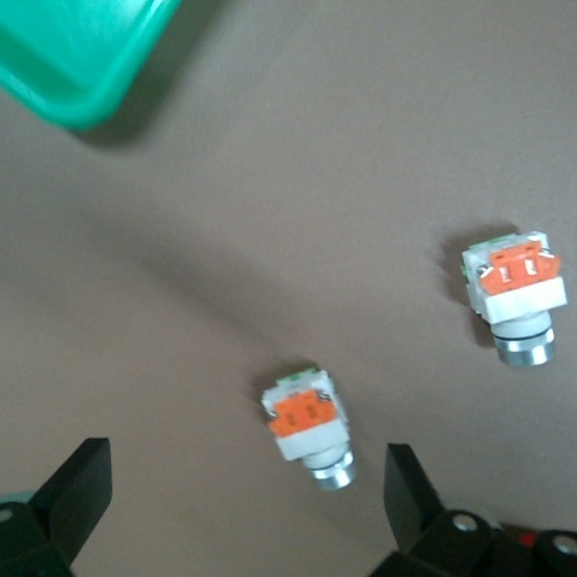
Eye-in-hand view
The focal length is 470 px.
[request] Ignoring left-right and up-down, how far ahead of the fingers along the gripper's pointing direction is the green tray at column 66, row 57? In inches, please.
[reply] ~3.3in
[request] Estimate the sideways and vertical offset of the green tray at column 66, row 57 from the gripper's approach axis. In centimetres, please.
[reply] 9.6cm to the left, then 17.5cm up
